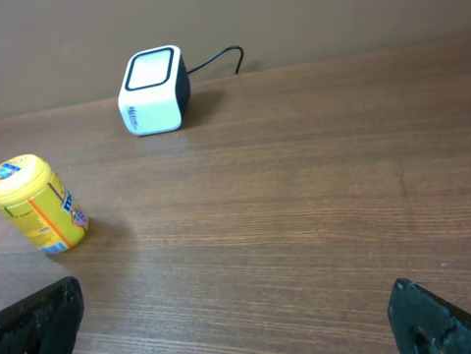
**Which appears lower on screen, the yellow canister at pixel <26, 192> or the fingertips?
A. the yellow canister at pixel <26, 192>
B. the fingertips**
B.

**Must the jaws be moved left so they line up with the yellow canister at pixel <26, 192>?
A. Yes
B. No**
A.

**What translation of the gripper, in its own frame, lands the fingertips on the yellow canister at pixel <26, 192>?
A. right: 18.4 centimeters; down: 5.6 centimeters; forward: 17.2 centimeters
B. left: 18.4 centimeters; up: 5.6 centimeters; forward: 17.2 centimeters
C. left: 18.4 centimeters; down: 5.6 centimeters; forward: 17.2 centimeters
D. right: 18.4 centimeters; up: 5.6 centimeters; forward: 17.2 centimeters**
C.

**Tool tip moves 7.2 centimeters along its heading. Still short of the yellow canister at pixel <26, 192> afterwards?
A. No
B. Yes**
B.

